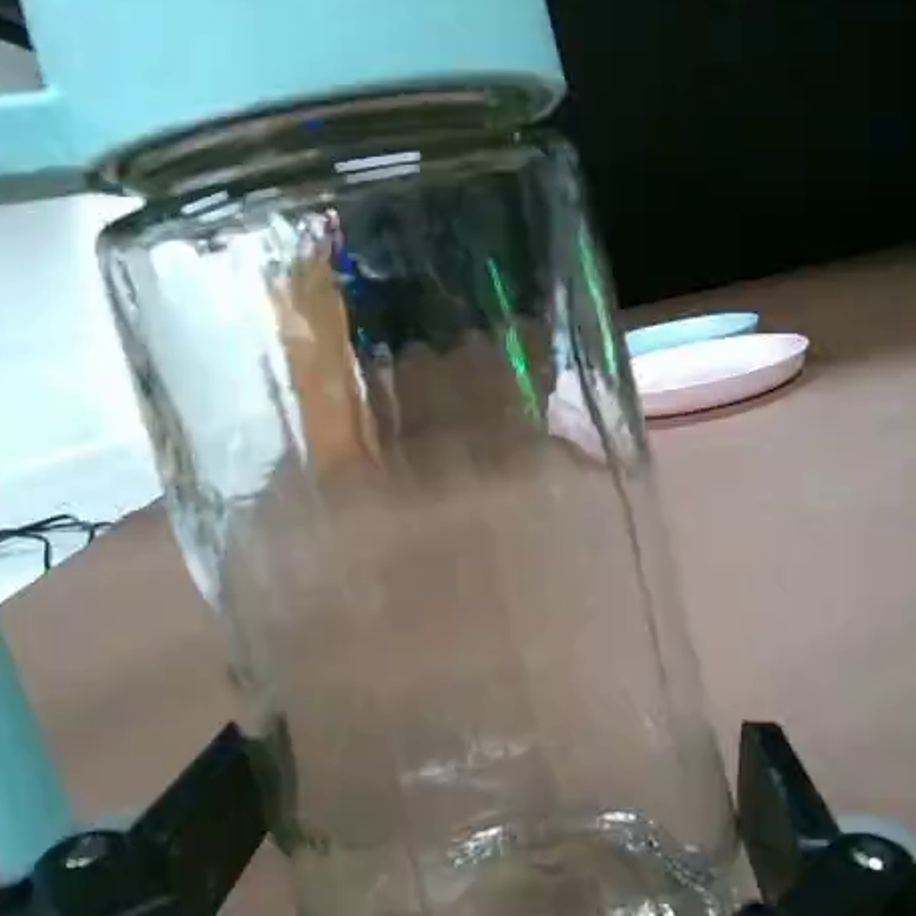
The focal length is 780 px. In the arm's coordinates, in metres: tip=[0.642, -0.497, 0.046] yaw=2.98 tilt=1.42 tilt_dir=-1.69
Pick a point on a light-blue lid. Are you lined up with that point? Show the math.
Light-blue lid: at (290, 57)
Going straight down, the gripper lands at: (563, 908)
Error right in the picture ≈ 0.006 m, ignoring height (the point only appears left of the landing spot because of the viewpoint)
Error up in the picture ≈ -0.035 m, ignoring height (the point only appears above the landing spot because of the viewpoint)
Picture right, in the arm's axes = (cos(yaw), sin(yaw)) = (cos(2.98), sin(2.98)) = (-0.987, 0.161)
Picture up, in the arm's axes = (-sin(yaw), cos(yaw)) = (-0.161, -0.987)
Move = error right · picture right + error up · picture up = 0.006 · (-0.987, 0.161) + (-0.035) · (-0.161, -0.987) = (0.000, 0.036) m
New position = tip + move = (0.642, -0.497) + (0.000, 0.036) = (0.642, -0.461) m
Distance to move = √(0.000² + 0.036²) = 0.036 m
Lined up (within 0.02 m)? 0.036 ≥ 0.02, so no
